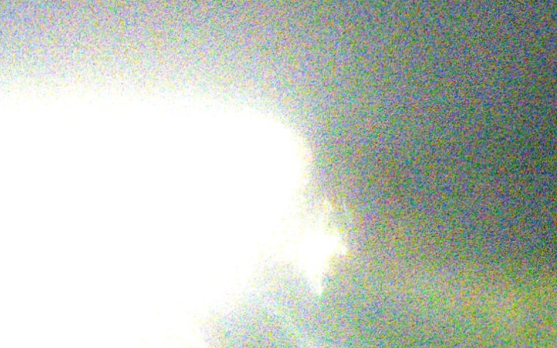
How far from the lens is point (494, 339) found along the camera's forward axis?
2811 cm

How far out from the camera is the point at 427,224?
2321 inches

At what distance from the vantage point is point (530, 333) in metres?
28.1

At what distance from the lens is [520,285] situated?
3575 cm

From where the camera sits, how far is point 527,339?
27.7 m
